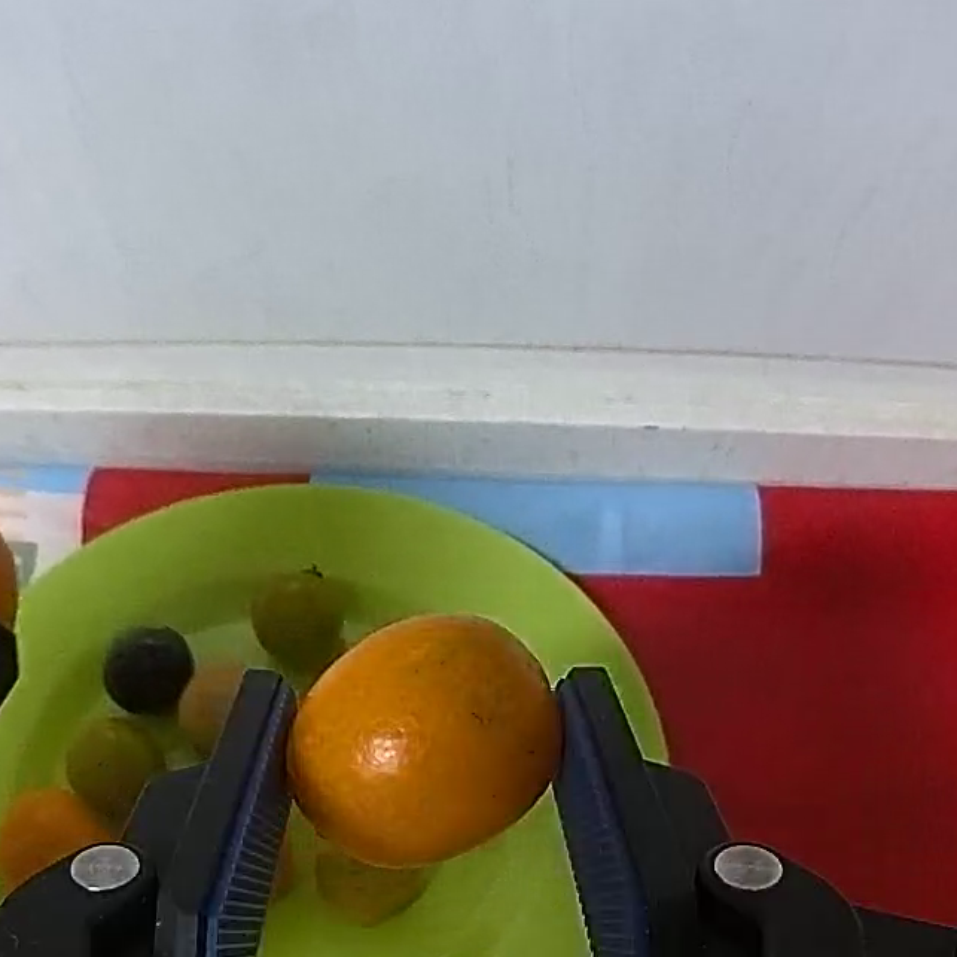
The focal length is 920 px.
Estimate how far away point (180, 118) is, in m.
0.25
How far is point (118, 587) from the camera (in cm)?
28.6
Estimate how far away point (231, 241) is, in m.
0.28
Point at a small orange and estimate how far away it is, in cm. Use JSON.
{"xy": [421, 743], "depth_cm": 10.2}
